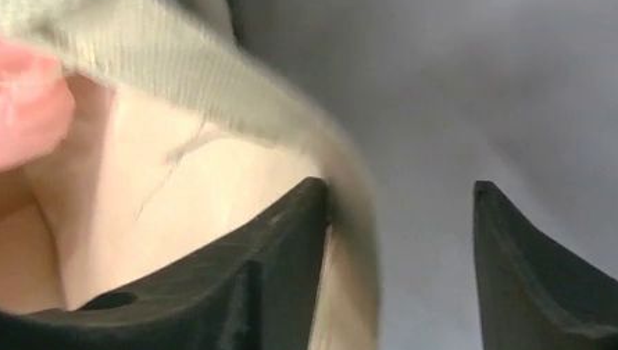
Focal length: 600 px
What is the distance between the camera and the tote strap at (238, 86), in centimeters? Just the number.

14.0

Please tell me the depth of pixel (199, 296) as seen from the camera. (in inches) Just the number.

3.2

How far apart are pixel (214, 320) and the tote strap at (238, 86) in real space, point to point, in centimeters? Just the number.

7.1

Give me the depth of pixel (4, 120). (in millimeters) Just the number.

225

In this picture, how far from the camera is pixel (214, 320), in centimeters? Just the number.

7.9

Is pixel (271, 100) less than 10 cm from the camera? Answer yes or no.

no

